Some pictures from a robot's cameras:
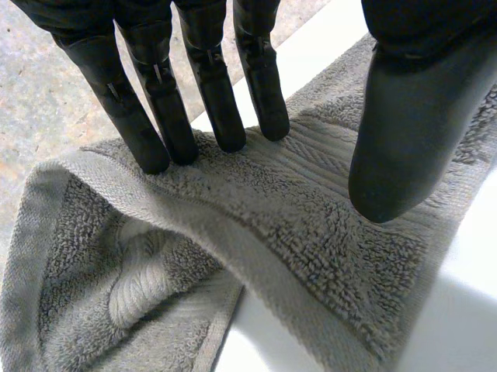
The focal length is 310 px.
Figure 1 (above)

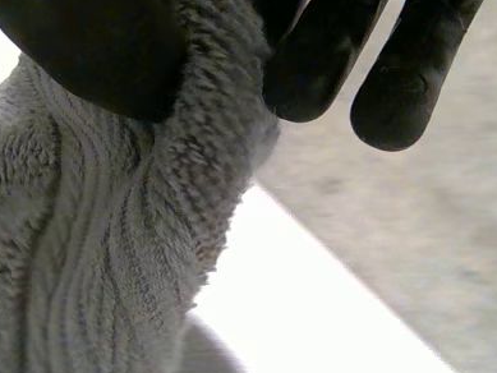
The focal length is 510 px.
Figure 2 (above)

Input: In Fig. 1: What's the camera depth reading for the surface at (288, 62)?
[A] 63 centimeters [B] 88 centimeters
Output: [A] 63 centimeters
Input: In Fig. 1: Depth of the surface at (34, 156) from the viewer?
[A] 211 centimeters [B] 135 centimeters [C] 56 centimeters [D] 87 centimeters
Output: [C] 56 centimeters
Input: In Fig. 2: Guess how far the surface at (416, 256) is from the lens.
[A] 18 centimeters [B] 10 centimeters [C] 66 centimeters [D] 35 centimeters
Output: [C] 66 centimeters
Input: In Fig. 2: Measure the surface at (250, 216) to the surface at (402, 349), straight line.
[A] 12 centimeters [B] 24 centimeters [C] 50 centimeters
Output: [B] 24 centimeters
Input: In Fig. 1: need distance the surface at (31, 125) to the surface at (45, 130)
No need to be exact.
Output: 2 centimeters
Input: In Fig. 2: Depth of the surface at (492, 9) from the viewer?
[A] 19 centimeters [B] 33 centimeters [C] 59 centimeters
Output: [C] 59 centimeters
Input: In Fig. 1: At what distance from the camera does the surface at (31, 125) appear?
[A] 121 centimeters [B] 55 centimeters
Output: [B] 55 centimeters
